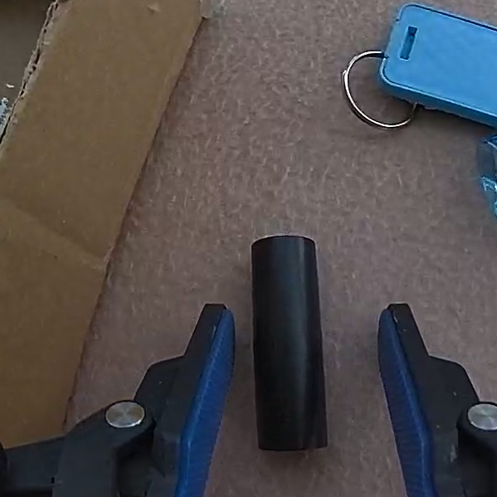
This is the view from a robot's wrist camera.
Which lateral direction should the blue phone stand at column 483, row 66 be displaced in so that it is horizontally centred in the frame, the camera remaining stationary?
left
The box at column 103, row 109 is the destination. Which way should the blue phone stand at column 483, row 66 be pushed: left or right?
left
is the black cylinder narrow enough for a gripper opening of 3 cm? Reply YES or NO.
YES.
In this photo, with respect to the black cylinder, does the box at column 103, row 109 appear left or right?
left
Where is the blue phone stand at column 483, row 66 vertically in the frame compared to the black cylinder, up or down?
up
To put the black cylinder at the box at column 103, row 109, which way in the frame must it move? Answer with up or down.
up
